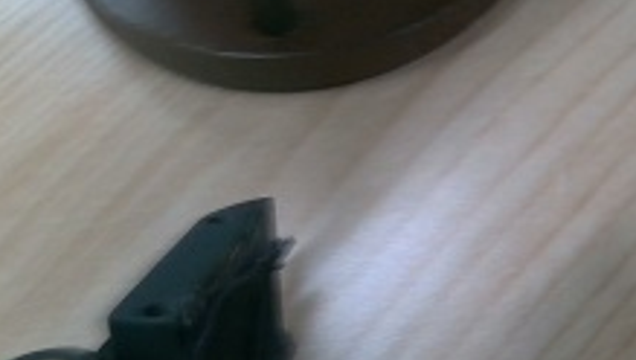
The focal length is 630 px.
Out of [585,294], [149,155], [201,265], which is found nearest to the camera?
[201,265]

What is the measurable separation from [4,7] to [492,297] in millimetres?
115

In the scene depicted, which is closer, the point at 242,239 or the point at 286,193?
the point at 242,239

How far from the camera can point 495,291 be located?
10.5cm

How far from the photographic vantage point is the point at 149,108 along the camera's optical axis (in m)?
0.130

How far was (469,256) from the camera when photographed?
108 millimetres

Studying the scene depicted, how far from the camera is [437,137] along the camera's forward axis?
0.118 metres

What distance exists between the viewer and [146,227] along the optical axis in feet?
0.391

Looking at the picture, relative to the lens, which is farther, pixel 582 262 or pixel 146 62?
pixel 146 62

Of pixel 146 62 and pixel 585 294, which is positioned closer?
pixel 585 294

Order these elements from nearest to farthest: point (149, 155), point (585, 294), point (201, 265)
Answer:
point (201, 265), point (585, 294), point (149, 155)

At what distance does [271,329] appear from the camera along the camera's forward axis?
0.297ft

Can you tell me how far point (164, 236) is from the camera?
0.387ft

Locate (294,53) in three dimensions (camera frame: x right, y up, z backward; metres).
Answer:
(-0.004, 0.022, -0.117)

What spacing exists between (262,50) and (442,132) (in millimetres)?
36

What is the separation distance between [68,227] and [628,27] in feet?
0.375

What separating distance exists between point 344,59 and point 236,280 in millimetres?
53

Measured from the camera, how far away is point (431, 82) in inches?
4.85

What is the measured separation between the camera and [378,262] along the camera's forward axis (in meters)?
0.110

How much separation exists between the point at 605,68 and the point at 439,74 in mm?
33

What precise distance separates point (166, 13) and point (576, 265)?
8.7 centimetres

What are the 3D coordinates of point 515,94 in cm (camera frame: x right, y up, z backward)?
(3.8, 1.7, -12.0)

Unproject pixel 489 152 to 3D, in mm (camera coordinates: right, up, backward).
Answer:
(32, 5, -115)
